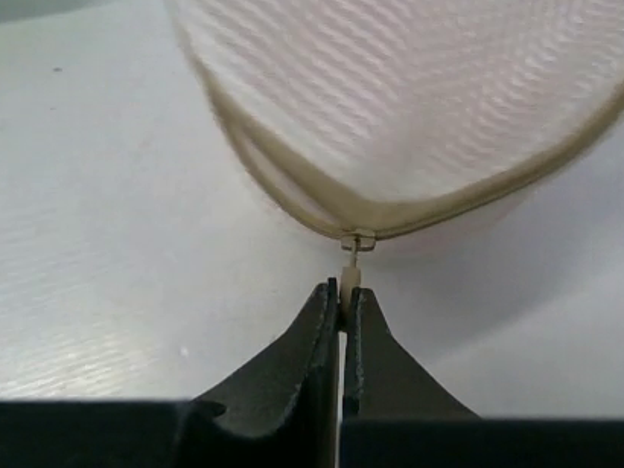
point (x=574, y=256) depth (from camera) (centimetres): 32
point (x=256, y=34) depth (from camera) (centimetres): 16
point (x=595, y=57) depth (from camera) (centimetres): 17
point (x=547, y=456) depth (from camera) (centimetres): 3
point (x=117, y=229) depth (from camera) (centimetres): 29
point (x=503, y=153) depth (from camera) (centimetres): 17
